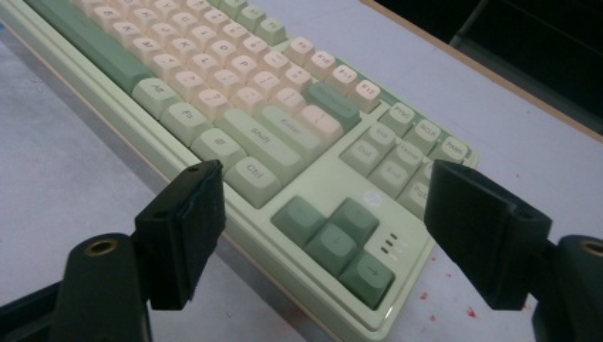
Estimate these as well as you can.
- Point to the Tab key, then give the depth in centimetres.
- Not in this picture
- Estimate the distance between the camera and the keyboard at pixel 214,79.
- Approximately 17.8cm
